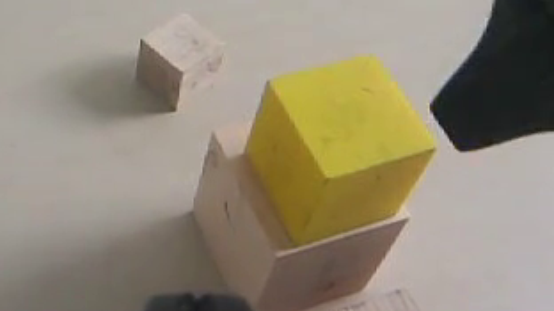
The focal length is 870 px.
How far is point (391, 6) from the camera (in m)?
0.668
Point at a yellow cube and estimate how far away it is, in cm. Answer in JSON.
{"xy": [338, 148], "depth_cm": 39.4}
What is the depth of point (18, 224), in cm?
50.1
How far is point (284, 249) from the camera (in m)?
0.428
